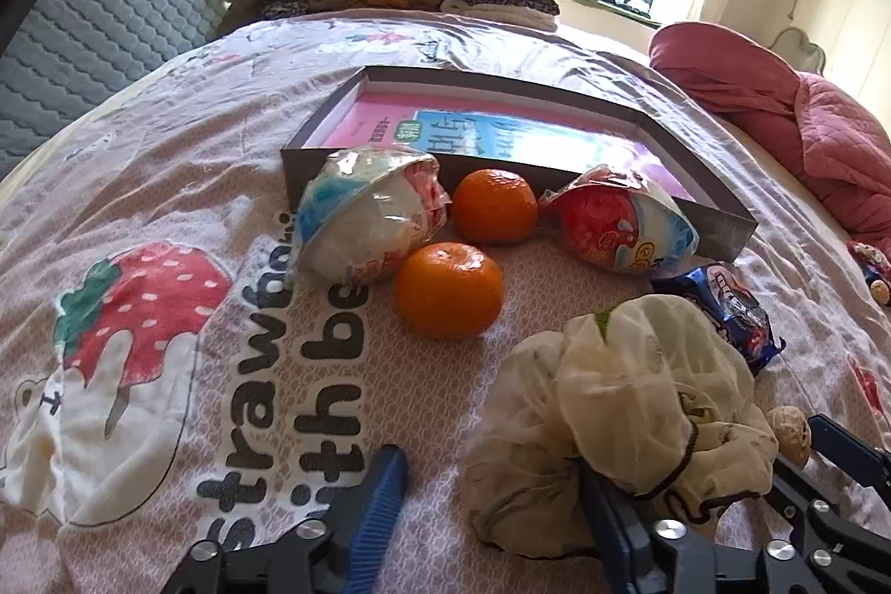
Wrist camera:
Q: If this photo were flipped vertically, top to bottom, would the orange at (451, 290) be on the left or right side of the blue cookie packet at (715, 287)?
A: left
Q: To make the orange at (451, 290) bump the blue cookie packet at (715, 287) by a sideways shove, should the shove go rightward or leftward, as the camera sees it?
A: rightward
